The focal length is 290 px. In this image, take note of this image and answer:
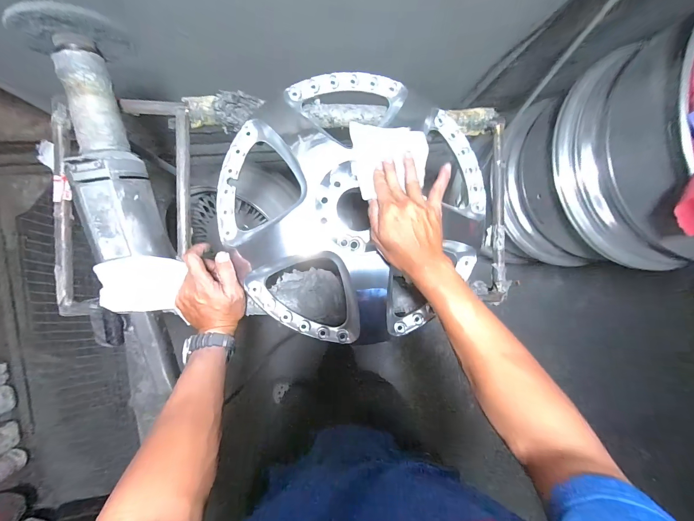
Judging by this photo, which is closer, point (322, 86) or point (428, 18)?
point (322, 86)

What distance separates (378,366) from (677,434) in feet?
3.36

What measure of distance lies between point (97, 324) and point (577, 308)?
5.006ft

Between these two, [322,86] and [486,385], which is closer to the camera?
[486,385]

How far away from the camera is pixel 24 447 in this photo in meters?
1.00

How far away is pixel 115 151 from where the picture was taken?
40.4 cm

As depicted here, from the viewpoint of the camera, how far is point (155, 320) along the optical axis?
0.43 m

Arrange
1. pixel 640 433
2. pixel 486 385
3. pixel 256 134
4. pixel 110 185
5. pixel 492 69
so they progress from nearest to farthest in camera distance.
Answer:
pixel 486 385 < pixel 110 185 < pixel 256 134 < pixel 492 69 < pixel 640 433

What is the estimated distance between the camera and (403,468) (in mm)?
318

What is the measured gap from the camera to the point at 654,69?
46.0 centimetres

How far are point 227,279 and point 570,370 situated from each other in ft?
5.09

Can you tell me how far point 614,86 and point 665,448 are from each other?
4.136 ft

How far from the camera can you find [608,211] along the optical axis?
1.833 ft

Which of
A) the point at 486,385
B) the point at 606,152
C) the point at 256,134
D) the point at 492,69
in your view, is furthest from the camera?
the point at 492,69

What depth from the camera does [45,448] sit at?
1.05 m

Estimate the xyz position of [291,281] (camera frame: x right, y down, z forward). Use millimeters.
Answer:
(-94, 36, 500)

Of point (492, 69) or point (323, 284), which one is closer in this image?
point (323, 284)

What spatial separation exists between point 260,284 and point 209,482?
9.62 inches

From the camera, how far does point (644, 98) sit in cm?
47.0

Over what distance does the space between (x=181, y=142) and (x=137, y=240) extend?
0.17 meters

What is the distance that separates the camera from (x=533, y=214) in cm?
73.6

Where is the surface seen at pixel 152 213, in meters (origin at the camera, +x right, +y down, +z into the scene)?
(-0.284, -0.068, 0.431)

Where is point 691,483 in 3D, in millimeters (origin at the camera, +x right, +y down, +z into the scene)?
(1125, 730, 958)
